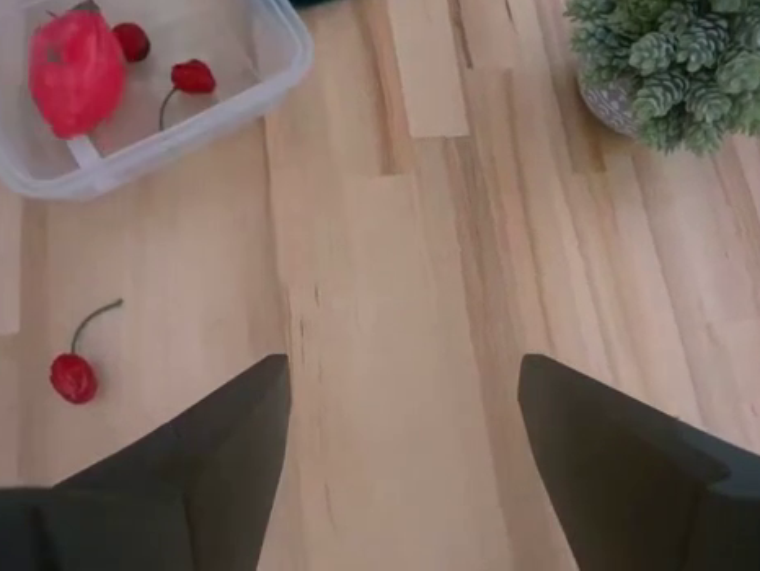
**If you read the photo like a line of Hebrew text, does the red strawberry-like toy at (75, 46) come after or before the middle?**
after

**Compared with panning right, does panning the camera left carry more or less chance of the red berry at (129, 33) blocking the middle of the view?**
more

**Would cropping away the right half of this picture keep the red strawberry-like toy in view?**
yes

